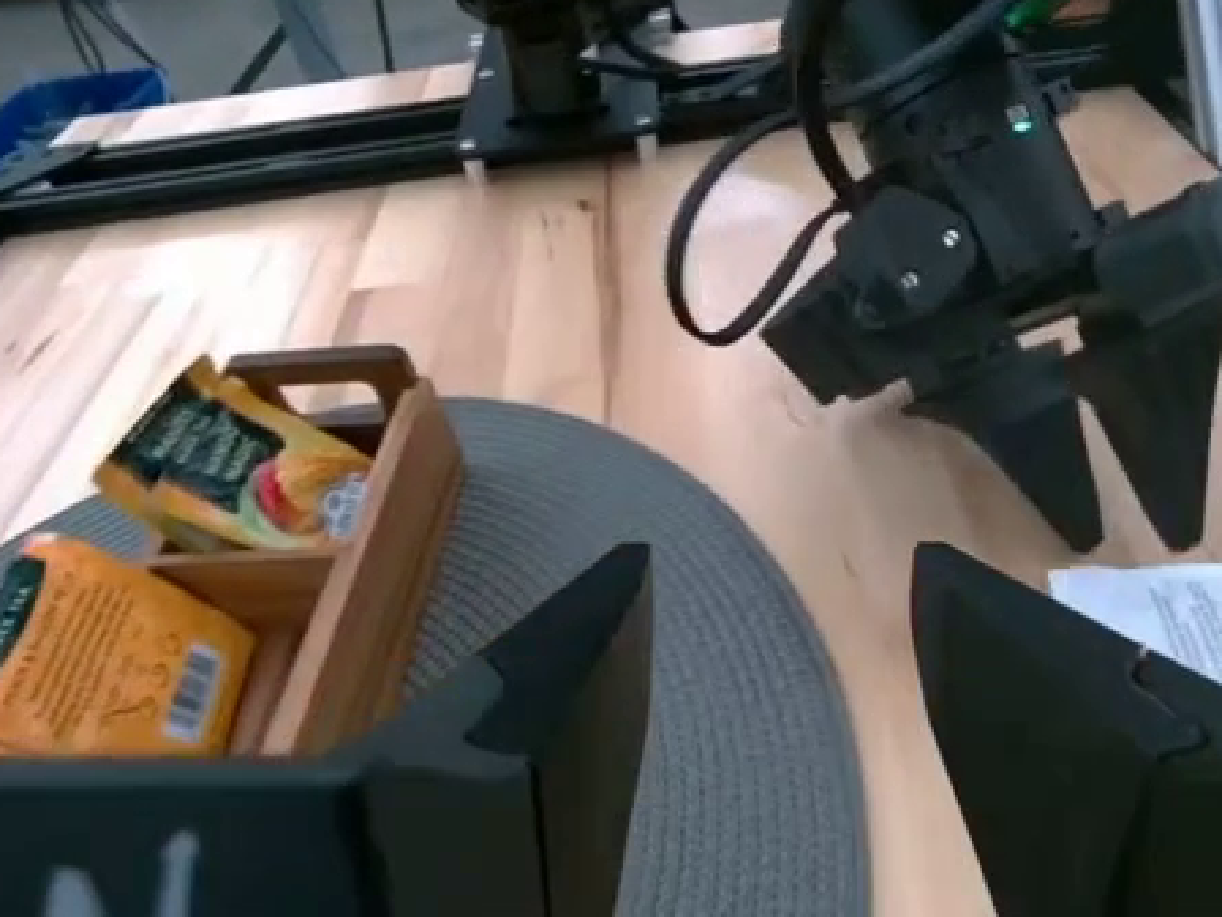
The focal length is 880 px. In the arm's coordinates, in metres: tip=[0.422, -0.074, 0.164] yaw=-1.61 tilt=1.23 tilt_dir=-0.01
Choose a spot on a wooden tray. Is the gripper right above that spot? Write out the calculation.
Wooden tray: pixel (327, 602)
Going straight down, the gripper lands: below the picture
Offset right in the picture ≈ -0.130 m
Offset up in the picture ≈ 0.093 m
Picture right, in the arm's axes = (cos(yaw), sin(yaw)) = (cos(-1.61), sin(-1.61)) = (-0.039, -0.999)
Picture up, in the arm's axes = (-sin(yaw), cos(yaw)) = (0.999, -0.039)
Move = offset right · picture right + offset up · picture up = -0.130 · (-0.039, -0.999) + 0.093 · (0.999, -0.039) = (0.098, 0.126) m
Goal = tip + move = (0.422, -0.074) + (0.098, 0.126) = (0.520, 0.052) m
Distance to move = √(0.098² + 0.126²) = 0.160 m
Lined up (within 0.02 m)? 0.160 ≥ 0.02, so no
